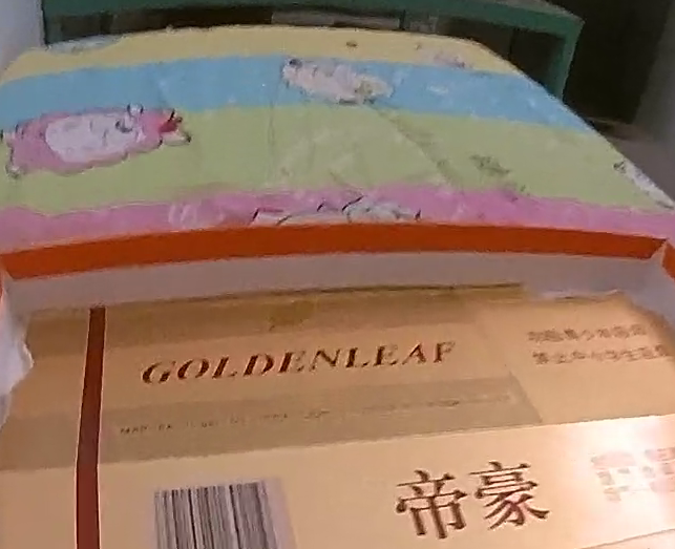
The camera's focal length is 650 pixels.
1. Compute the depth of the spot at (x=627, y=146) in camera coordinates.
The spot at (x=627, y=146) is at a depth of 208.2 cm.
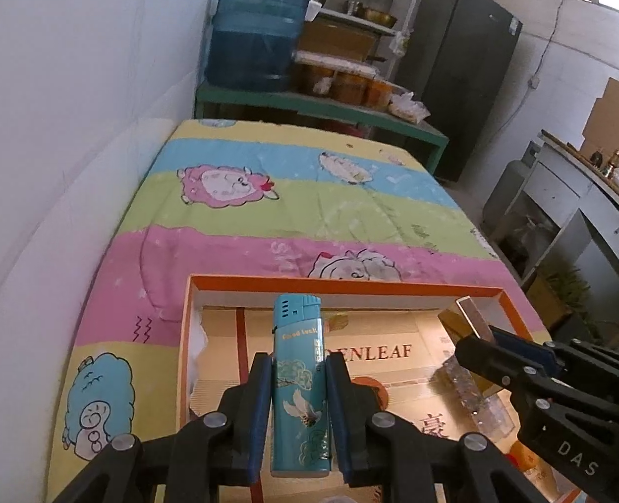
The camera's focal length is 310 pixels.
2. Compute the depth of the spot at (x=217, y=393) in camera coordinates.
The spot at (x=217, y=393) is at a depth of 15.9 cm.
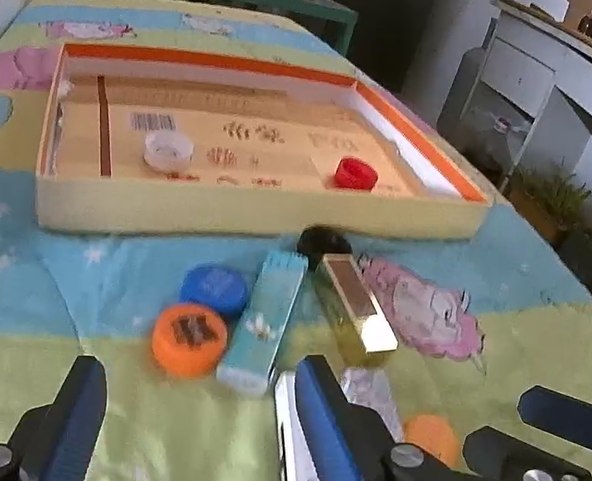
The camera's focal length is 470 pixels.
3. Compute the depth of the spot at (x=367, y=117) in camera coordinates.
The spot at (x=367, y=117) is at a depth of 45.7 cm.
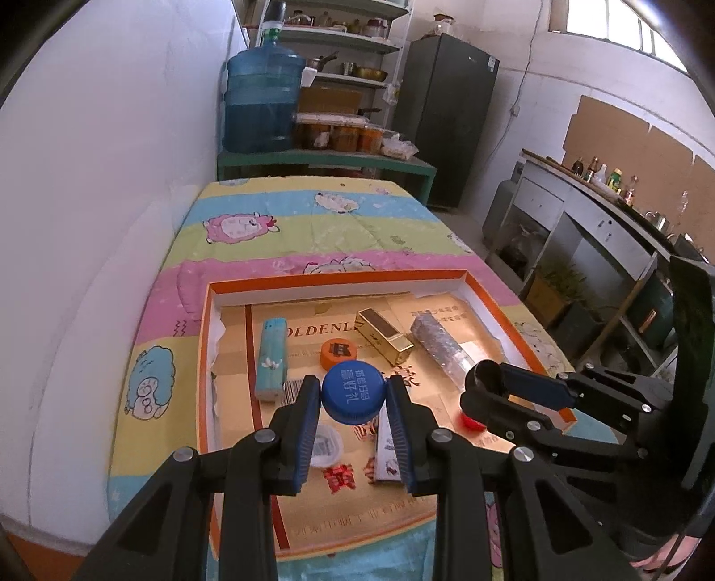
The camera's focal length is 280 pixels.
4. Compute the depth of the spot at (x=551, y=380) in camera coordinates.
The spot at (x=551, y=380) is at a depth of 12.7 cm.
